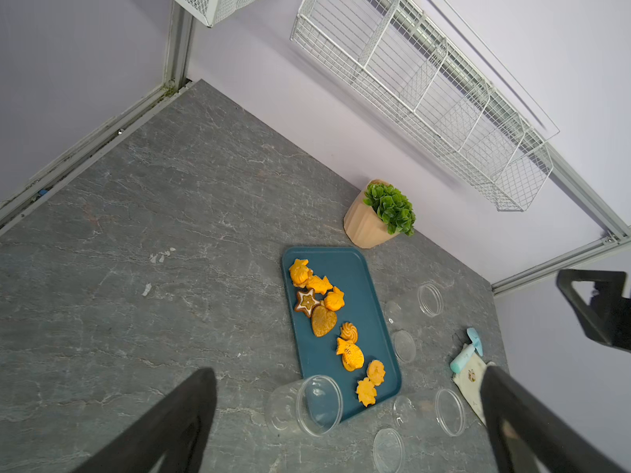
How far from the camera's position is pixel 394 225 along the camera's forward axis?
21.58 inches

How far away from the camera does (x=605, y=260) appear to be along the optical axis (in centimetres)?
69.1

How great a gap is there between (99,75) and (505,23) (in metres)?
0.692

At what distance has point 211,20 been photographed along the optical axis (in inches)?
11.67

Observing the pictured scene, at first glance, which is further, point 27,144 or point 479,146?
point 479,146

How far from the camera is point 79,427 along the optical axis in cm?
32.0

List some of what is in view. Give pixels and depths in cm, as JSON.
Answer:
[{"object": "potted plant", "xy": [387, 209], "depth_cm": 54.3}]

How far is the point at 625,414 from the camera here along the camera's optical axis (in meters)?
0.552

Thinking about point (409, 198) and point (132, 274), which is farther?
point (409, 198)

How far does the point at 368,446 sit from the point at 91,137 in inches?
26.11

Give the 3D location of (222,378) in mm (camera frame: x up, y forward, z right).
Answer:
(-192, 400, -131)

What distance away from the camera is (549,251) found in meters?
0.782

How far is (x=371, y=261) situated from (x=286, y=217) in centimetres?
23.9

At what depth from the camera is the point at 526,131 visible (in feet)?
1.738

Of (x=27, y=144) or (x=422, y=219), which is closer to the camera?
(x=27, y=144)

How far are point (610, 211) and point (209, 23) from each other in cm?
94.9

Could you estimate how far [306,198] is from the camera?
65.1 centimetres

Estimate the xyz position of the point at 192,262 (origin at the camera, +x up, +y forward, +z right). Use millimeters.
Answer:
(-40, 455, -197)
